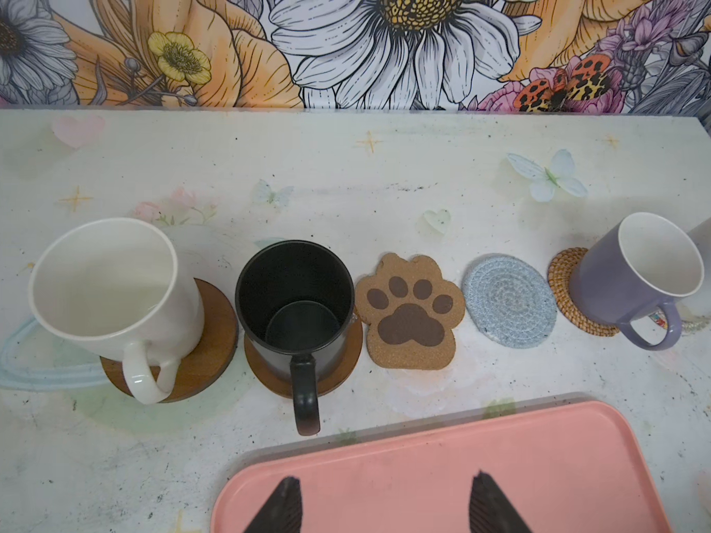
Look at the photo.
How far must I translate sideways so my jaws align with the lavender mug at pixel (x=639, y=253)?
A. left 27.3 centimeters B. right 27.3 centimeters
B
How far sideways must you move the gripper to be aligned with the black mug at pixel (x=295, y=291)?
A. right 8.4 centimeters B. left 8.4 centimeters
B
What is the fingertip distance to the bare paw-shaped coaster at pixel (x=412, y=306)?
A. 112.9 centimeters B. 27.0 centimeters C. 55.2 centimeters D. 230.7 centimeters
B
